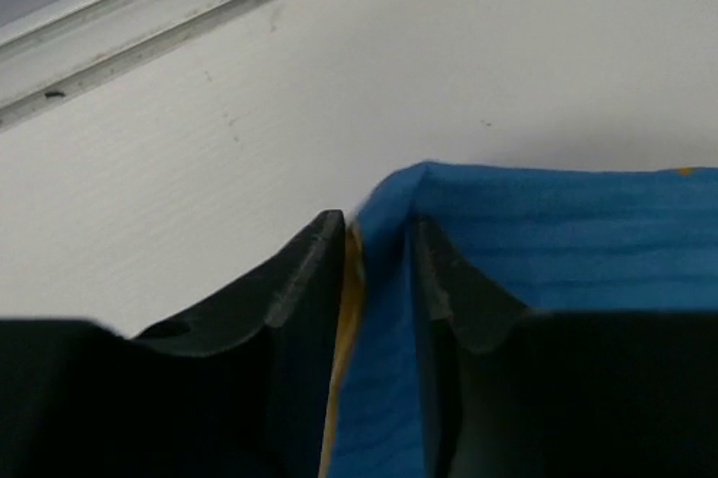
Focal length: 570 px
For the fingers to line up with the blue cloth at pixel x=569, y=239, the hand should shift 6.1 centimetres right.
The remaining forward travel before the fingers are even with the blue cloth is 1.4 centimetres.
